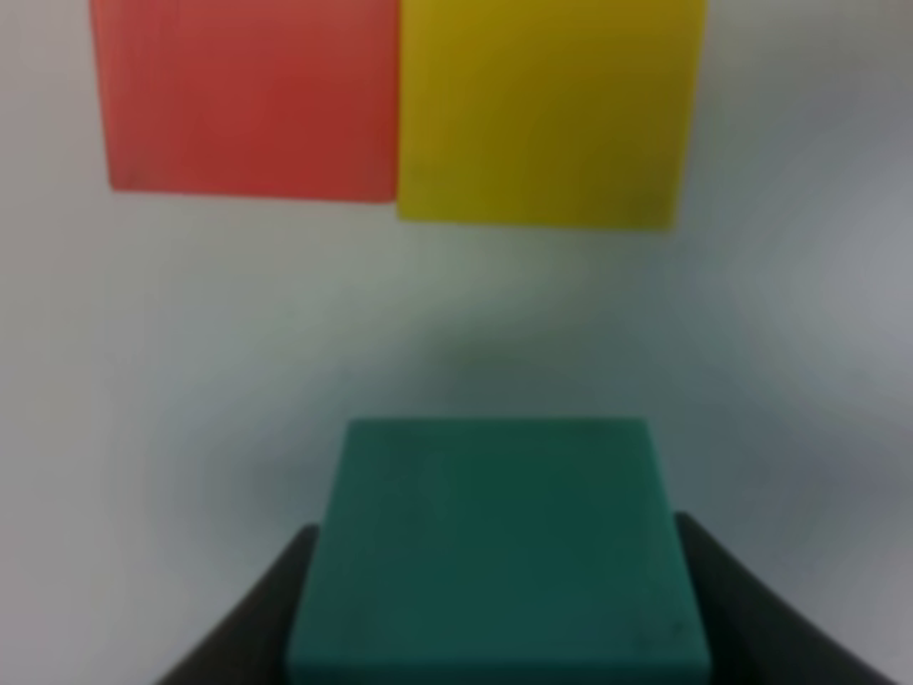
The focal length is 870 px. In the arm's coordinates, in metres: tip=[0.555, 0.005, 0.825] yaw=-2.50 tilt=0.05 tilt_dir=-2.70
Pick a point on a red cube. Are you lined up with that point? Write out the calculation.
Red cube: at (251, 93)
Where the gripper would land: (446, 362)
Error right in the image ≈ -0.030 m
Error up in the image ≈ 0.059 m
Image right, in the arm's axes = (cos(yaw), sin(yaw)) = (cos(-2.50), sin(-2.50)) = (-0.801, -0.598)
Image up, in the arm's axes = (-sin(yaw), cos(yaw)) = (0.598, -0.801)
Move = error right * image right + error up * image up = -0.030 * (-0.801, -0.598) + 0.059 * (0.598, -0.801) = (0.059, -0.029) m
New position = tip + move = (0.555, 0.005) + (0.059, -0.029) = (0.614, -0.024) m
Distance to move = sqrt(0.059^2 + (-0.029)^2) = 0.066 m
Lined up (within 0.02 m)? 0.066 >= 0.02, so no
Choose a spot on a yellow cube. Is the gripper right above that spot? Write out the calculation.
Yellow cube: at (549, 106)
Where the gripper would land: (446, 362)
Error right in the image ≈ 0.012 m
Error up in the image ≈ 0.057 m
Image right, in the arm's axes = (cos(yaw), sin(yaw)) = (cos(-2.50), sin(-2.50)) = (-0.801, -0.598)
Image up, in the arm's axes = (-sin(yaw), cos(yaw)) = (0.598, -0.801)
Move = error right * image right + error up * image up = 0.012 * (-0.801, -0.598) + 0.057 * (0.598, -0.801) = (0.024, -0.053) m
New position = tip + move = (0.555, 0.005) + (0.024, -0.053) = (0.579, -0.048) m
Distance to move = sqrt(0.024^2 + (-0.053)^2) = 0.058 m
Lined up (within 0.02 m)? 0.058 >= 0.02, so no
